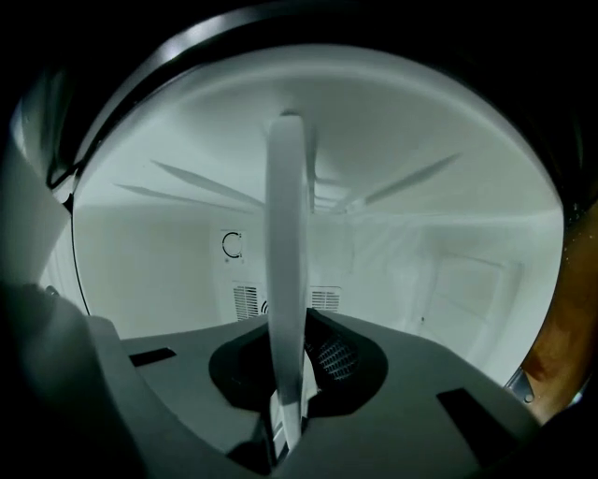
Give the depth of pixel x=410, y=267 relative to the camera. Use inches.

8

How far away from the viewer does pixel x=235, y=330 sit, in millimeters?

68

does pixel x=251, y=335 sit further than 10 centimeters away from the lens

No.

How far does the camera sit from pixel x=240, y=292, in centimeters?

24

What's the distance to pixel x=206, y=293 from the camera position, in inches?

9

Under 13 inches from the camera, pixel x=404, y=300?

Yes.

